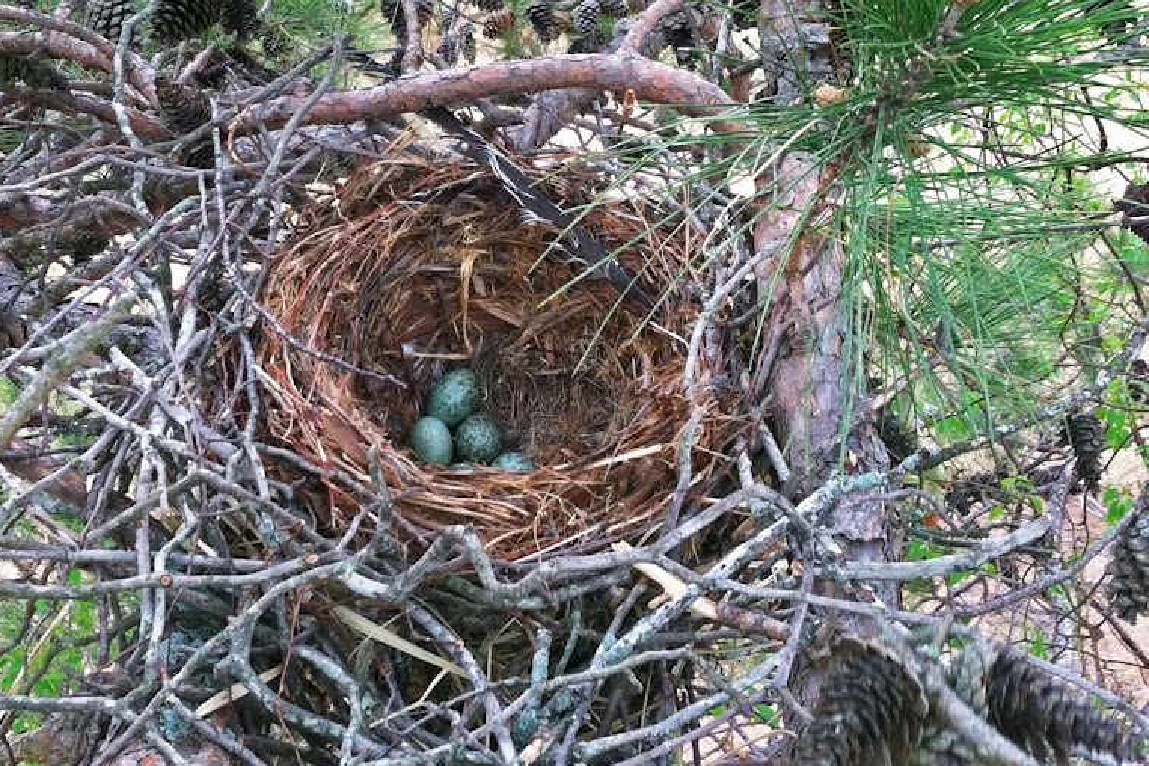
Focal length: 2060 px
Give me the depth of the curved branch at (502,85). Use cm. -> Around 117.2 centimeters
